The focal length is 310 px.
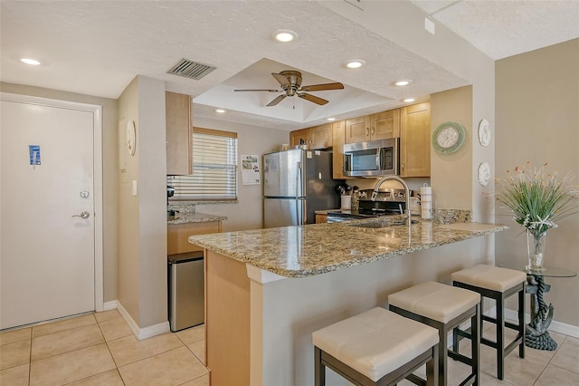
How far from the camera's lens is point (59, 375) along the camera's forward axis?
2.08 meters

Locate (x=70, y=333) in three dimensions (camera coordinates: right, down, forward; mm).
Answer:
(-1880, 1205, 2678)

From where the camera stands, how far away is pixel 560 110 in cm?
260

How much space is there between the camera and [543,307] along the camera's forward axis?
2418 mm

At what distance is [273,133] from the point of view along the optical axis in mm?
5094

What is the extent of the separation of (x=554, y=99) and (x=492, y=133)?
50cm

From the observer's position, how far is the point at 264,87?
3.92 m

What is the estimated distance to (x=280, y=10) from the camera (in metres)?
1.53

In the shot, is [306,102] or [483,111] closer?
[483,111]

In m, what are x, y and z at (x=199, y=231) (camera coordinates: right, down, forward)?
(-0.88, 0.38, 3.07)

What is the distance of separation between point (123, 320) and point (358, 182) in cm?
338

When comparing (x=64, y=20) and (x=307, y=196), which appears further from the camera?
(x=307, y=196)

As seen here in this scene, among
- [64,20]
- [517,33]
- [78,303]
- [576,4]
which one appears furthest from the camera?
[78,303]

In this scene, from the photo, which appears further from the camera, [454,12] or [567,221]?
[567,221]

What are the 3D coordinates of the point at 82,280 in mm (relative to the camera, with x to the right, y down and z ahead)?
(-2039, 861, 3082)

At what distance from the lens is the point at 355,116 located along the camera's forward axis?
416 centimetres

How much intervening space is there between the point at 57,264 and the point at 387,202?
376 centimetres

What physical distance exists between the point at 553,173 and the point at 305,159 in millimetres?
2618

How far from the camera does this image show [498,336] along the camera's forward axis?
1.98m

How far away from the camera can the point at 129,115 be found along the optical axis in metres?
2.79

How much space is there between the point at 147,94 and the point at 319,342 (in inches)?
92.0

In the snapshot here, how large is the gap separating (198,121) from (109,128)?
4.29 feet

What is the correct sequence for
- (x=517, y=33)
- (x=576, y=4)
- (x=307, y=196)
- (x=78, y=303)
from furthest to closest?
(x=307, y=196), (x=78, y=303), (x=517, y=33), (x=576, y=4)
